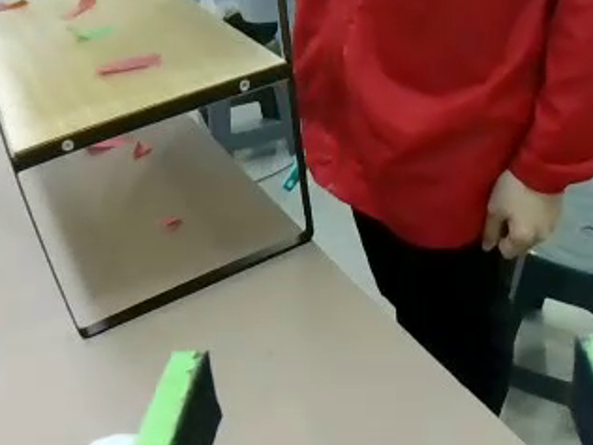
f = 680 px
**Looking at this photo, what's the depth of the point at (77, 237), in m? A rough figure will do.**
The distance from the camera to the point at (77, 237) is 0.61 meters.

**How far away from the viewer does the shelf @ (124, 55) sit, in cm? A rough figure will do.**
The shelf @ (124, 55) has a depth from the camera of 52 centimeters.

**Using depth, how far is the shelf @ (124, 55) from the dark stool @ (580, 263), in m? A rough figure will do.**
Going straight from the shelf @ (124, 55) to the dark stool @ (580, 263) covers 0.94 meters.

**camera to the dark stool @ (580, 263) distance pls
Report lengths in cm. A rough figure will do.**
The dark stool @ (580, 263) appears at a camera distance of 116 centimeters.

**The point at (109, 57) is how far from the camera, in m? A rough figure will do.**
The point at (109, 57) lies at roughly 0.52 meters from the camera.

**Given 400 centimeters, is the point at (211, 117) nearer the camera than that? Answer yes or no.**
Yes.

